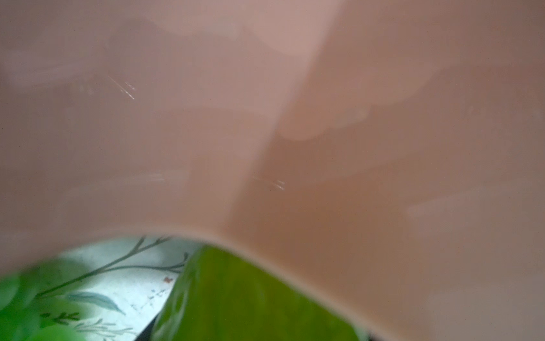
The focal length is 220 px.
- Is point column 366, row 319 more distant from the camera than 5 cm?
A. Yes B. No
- A
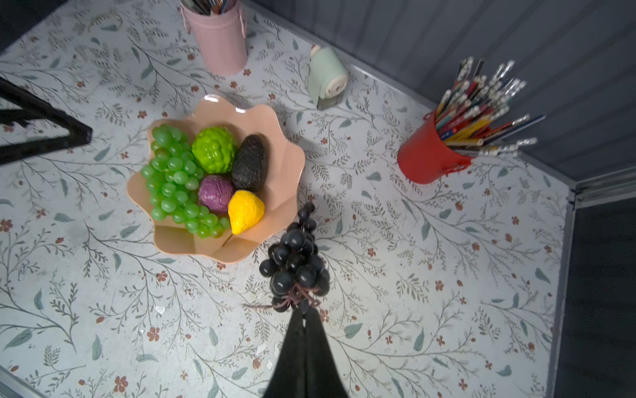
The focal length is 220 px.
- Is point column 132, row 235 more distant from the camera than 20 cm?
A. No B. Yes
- B
